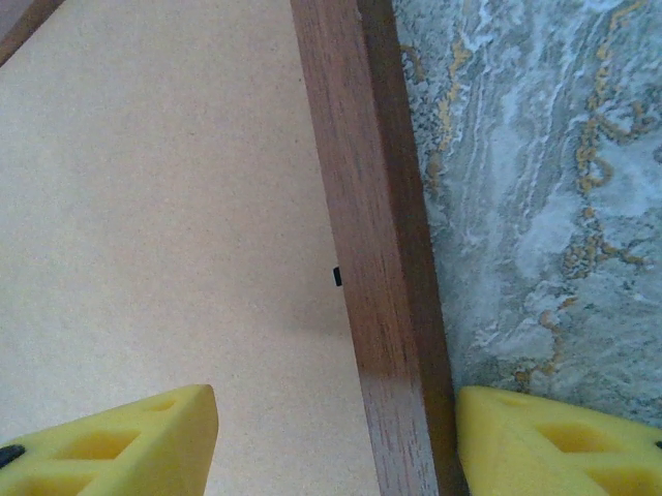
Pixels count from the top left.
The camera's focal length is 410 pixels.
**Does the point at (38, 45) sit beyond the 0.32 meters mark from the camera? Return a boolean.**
false

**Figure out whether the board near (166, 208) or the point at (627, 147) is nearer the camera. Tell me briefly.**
The point at (627, 147) is nearer the lens.

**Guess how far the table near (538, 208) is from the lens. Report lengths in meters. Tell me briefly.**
Looks like 0.08 meters.

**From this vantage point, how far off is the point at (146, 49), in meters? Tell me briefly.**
That's 0.14 meters.

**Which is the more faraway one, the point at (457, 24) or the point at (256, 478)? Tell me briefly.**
It's the point at (256, 478).

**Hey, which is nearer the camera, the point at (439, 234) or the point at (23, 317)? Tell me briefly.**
Closer: the point at (439, 234)

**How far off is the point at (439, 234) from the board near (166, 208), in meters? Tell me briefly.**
Best guess: 0.10 meters.

